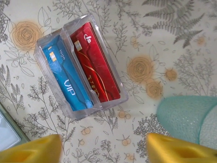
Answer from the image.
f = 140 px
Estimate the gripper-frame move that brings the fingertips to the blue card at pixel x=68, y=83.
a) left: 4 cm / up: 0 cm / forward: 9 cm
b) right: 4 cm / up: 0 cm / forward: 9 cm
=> a
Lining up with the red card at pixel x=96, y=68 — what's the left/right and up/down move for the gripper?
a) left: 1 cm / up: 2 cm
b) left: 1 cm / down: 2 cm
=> a
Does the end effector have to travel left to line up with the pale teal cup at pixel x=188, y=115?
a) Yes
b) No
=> b
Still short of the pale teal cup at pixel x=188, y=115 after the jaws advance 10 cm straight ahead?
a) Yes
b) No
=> b
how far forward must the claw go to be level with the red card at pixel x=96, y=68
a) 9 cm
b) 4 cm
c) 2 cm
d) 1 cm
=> a
